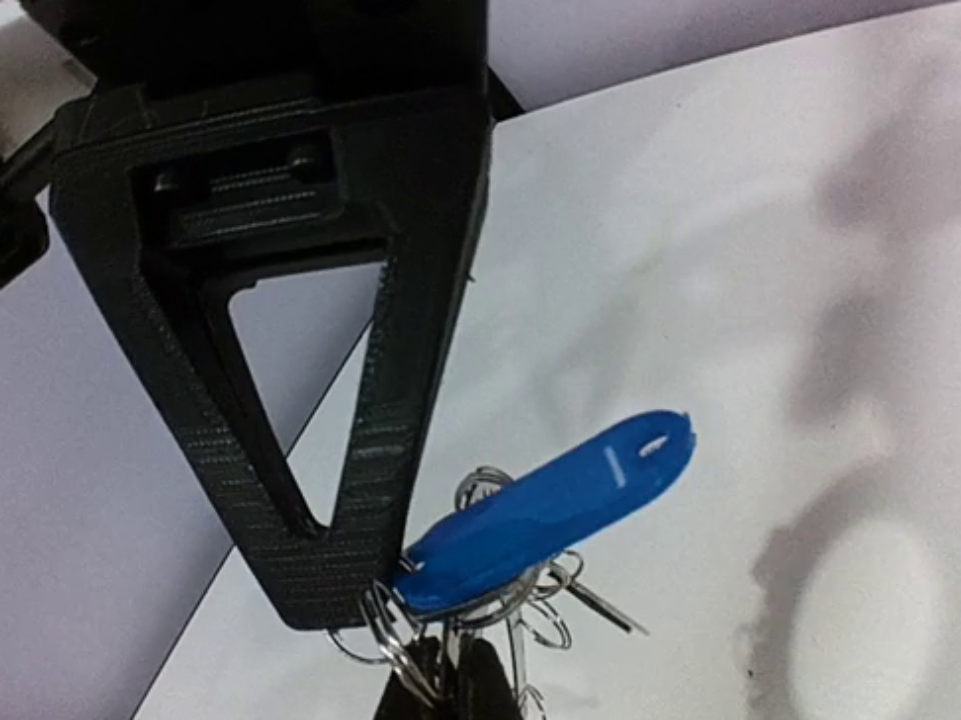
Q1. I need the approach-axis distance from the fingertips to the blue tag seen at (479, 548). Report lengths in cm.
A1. 1.0 cm

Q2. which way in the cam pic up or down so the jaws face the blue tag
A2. Up

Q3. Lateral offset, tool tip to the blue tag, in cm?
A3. Right 0.6 cm

